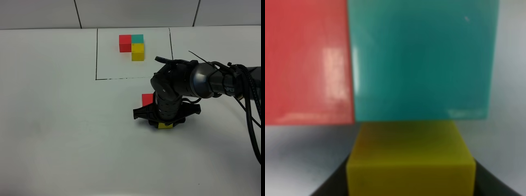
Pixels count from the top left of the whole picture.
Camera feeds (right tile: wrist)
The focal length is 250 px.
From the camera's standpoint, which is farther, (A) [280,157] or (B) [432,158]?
(A) [280,157]

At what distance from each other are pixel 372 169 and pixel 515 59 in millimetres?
73

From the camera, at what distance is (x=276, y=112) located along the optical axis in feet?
0.246

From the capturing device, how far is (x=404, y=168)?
0.264 ft

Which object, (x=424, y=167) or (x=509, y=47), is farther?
(x=509, y=47)

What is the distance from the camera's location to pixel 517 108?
110 mm

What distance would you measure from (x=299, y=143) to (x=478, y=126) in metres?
0.080

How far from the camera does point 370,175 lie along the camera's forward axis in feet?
0.269

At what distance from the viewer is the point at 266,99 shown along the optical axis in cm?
7.4

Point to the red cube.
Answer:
[308, 61]

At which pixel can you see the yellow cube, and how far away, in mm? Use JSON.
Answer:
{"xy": [410, 157], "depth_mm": 84}

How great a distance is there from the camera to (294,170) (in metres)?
0.118

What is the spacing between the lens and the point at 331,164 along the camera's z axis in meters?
0.117

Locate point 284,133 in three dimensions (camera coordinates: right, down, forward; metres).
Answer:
(-0.049, 0.015, 0.109)

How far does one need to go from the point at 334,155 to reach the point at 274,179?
0.030 meters

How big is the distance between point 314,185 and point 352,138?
2.7cm

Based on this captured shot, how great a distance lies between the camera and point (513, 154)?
0.382 ft

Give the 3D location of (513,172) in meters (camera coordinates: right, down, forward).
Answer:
(0.042, 0.027, 0.090)
